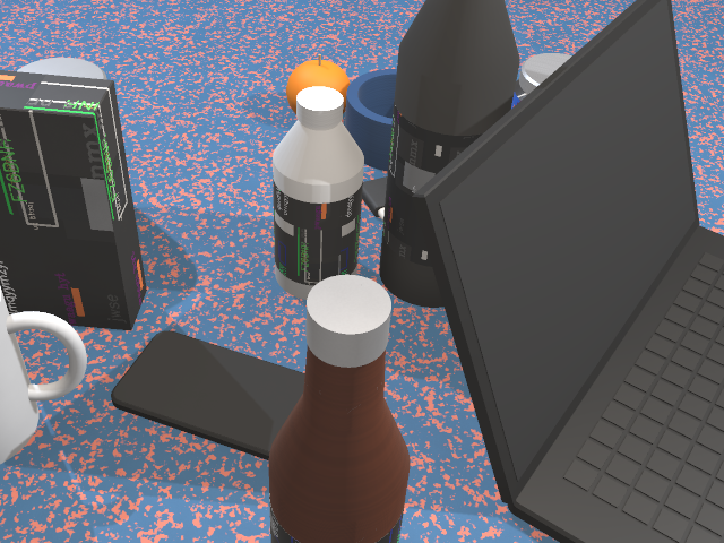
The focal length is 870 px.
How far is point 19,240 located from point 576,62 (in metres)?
0.363

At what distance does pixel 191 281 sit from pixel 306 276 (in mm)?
89

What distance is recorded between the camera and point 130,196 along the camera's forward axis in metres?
0.573

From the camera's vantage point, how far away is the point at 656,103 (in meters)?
0.619

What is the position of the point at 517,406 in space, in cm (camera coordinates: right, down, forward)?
(8.9, 7.8, 49.7)

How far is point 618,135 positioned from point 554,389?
0.579 ft

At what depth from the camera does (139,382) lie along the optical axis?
0.561m

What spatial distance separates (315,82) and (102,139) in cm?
29.9

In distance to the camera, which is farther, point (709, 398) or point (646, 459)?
point (709, 398)

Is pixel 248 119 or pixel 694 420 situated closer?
pixel 694 420

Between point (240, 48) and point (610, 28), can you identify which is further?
point (240, 48)

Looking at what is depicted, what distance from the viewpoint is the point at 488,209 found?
1.495 feet

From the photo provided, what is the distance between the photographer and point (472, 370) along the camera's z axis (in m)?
0.461

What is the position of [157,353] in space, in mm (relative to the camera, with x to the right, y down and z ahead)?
(-135, 54, 580)

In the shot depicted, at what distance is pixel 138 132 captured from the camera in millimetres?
783

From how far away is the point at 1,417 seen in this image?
50.2 centimetres

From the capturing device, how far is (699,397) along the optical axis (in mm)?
570
